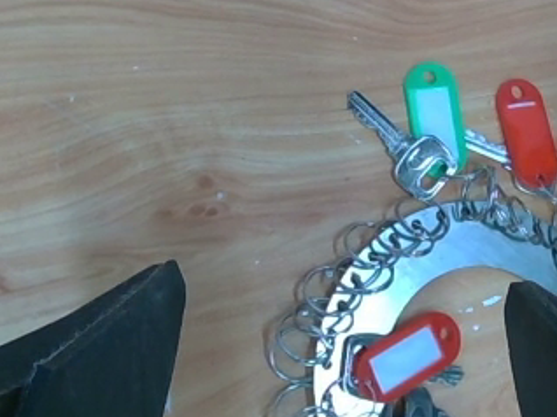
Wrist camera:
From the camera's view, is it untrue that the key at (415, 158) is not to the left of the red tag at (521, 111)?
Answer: Yes
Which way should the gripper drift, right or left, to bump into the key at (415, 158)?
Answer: Right
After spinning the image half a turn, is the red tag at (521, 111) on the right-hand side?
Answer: No
